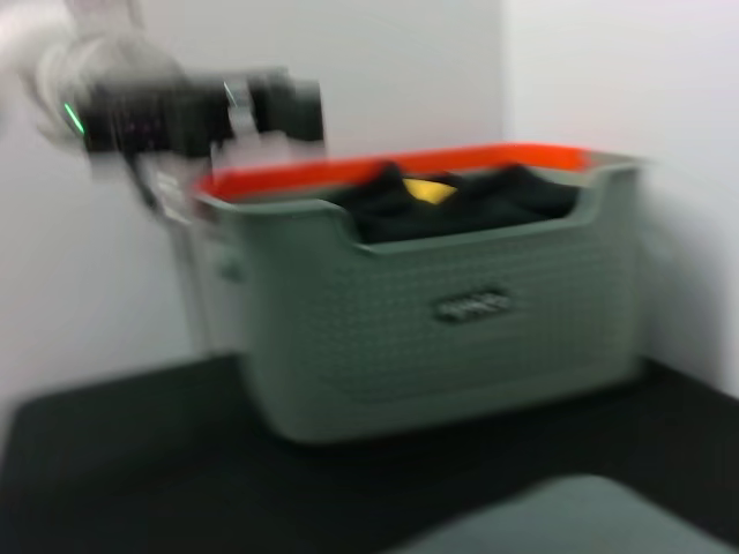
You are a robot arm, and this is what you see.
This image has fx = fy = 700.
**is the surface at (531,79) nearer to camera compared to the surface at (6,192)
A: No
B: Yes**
A

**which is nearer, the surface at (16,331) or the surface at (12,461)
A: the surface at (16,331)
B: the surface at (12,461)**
B

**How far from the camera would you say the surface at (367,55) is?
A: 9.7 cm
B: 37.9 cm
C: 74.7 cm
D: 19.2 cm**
C

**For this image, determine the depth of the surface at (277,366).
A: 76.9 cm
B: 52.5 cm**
B

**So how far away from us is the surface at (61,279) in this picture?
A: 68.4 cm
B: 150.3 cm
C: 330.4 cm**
A

